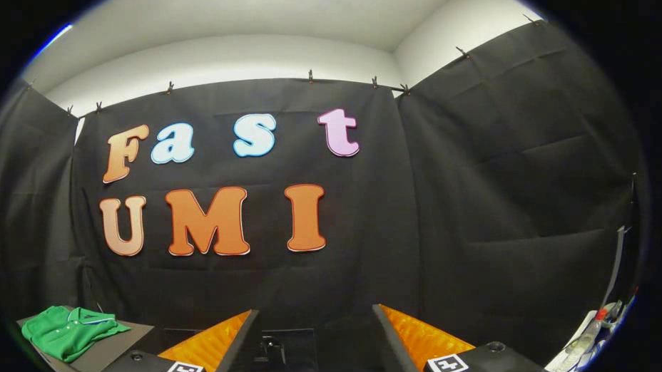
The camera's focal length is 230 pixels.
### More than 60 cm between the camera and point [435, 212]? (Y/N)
Y

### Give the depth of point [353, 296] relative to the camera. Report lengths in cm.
100.0 cm

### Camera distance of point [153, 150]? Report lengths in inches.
38.5 in

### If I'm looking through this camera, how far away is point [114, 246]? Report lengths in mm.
778 mm

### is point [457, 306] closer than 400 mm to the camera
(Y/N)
N

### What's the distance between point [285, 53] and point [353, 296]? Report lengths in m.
2.041 m

